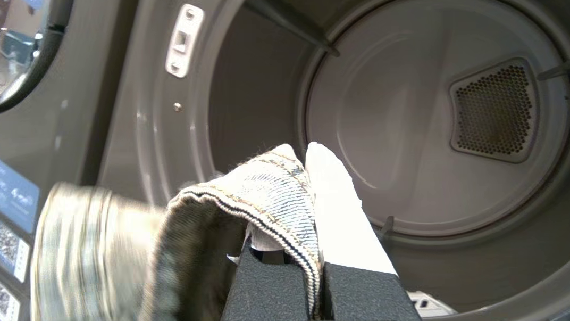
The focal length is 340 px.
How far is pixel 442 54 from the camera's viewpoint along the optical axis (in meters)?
0.84

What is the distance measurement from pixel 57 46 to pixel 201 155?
300 millimetres

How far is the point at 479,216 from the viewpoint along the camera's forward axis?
0.85m

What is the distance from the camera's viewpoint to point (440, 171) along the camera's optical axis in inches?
34.99

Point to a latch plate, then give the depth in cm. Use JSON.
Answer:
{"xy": [182, 40], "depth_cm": 39.7}

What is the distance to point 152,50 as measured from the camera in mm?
415

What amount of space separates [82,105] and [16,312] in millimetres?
450

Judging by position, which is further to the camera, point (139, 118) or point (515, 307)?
point (139, 118)

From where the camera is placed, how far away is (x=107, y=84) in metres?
0.50

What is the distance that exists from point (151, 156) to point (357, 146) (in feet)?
2.20

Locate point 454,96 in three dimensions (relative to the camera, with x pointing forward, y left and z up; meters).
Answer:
(0.848, -0.405, 0.154)

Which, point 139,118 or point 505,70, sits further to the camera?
point 505,70

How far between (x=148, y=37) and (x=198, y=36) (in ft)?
0.24

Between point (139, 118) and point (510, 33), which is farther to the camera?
point (510, 33)

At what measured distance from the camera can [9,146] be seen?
0.56 meters

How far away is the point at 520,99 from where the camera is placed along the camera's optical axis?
78.3cm

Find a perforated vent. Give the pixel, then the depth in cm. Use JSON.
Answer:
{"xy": [495, 110], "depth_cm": 81.2}

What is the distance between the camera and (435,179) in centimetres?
89.6

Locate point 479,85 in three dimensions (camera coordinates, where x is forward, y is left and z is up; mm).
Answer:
(817, -449, 173)
